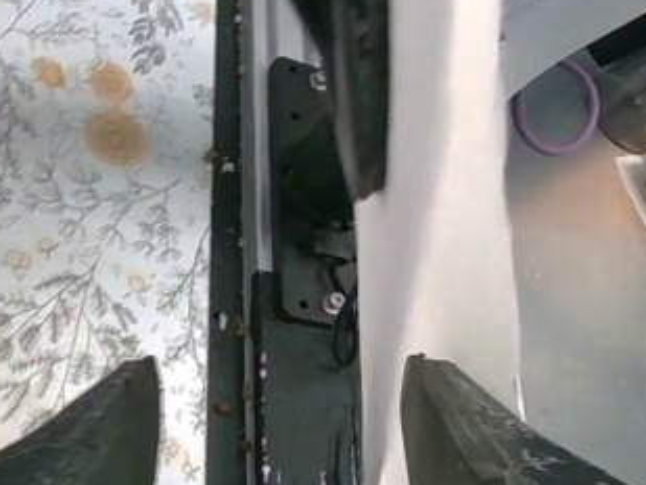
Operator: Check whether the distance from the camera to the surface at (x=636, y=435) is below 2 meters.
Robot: yes
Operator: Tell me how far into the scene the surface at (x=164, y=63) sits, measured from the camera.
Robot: 0.596 meters
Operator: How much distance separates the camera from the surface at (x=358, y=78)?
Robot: 0.136 meters
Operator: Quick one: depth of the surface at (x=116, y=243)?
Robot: 0.518 meters
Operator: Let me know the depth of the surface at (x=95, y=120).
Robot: 0.548 meters
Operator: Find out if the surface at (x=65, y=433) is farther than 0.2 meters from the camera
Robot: no
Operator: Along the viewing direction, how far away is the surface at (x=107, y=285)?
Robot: 0.504 meters
